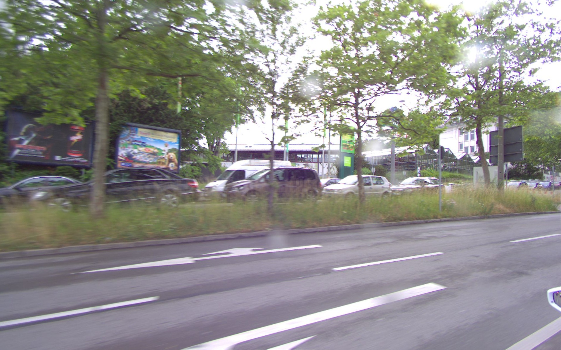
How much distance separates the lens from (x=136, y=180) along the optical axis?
8.29m

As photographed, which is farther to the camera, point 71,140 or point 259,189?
point 71,140

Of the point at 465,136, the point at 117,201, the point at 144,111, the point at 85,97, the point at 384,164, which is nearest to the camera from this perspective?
the point at 117,201

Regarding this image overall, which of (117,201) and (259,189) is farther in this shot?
(259,189)

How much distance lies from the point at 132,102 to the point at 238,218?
12.9m

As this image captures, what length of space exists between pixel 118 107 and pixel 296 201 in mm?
13356

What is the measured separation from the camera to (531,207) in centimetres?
1607

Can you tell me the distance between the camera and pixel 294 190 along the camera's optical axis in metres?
10.8

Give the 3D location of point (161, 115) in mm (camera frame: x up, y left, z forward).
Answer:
(3879, 7947, 18894)

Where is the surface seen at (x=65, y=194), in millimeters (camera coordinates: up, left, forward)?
(-454, 6008, 7974)

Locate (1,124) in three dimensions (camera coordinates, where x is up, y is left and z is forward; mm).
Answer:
(2680, 14811, 15136)

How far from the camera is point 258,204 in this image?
9.76 meters

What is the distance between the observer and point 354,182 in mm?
11273

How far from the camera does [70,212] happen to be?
700 cm

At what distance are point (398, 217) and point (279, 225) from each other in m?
5.10

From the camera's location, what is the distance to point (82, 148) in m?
16.7

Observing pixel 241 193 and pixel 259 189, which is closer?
pixel 259 189

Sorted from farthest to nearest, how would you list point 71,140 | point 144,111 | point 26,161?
point 144,111 → point 71,140 → point 26,161

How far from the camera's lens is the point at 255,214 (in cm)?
935

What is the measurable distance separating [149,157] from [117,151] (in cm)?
185

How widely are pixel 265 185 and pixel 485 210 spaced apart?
1073 cm

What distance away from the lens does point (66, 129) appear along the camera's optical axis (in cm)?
1626

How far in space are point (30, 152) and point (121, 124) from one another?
4.63m
